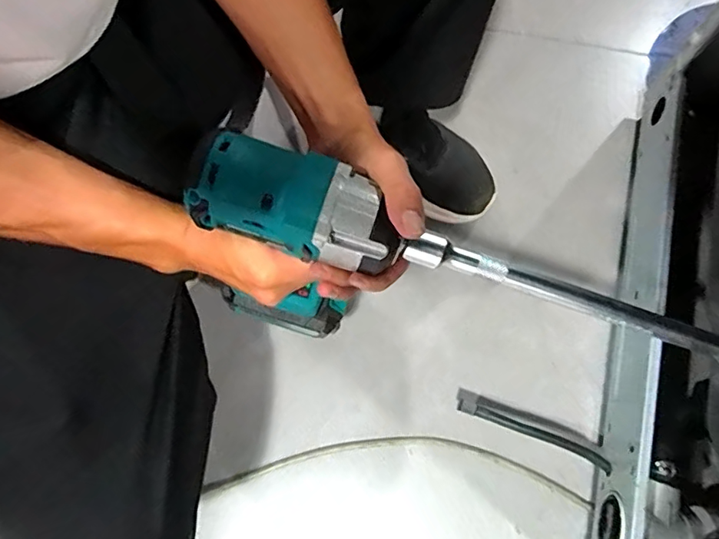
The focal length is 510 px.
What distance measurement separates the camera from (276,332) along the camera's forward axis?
23.72 inches

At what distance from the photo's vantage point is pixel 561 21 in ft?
2.439

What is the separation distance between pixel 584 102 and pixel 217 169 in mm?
593

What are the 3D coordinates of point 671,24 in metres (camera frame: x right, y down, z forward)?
(0.450, -0.353, 0.721)

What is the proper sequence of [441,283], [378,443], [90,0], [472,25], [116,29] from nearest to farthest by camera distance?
[90,0]
[116,29]
[472,25]
[378,443]
[441,283]

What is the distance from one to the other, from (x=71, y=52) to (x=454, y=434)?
0.486 metres

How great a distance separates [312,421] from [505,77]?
0.528 m

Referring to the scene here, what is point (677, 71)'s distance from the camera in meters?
0.577

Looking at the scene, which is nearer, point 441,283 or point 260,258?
point 260,258

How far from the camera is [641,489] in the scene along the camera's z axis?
1.504 ft

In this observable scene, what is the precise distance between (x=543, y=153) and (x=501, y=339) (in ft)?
0.864

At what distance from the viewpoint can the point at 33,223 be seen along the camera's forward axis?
332mm

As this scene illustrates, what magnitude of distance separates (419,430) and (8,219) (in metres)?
0.427

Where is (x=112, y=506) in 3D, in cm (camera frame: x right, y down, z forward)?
(-15.9, 15.3, 34.0)

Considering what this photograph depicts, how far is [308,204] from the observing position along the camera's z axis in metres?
0.292

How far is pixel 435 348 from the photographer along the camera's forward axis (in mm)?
601

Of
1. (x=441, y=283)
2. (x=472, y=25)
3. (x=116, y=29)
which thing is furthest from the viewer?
(x=441, y=283)

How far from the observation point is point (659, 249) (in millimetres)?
529

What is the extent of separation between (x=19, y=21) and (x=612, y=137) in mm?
655

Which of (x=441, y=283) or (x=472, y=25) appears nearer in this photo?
(x=472, y=25)

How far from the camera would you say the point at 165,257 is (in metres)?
0.373

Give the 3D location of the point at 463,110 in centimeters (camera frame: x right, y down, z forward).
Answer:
(14.3, -21.8, 69.8)
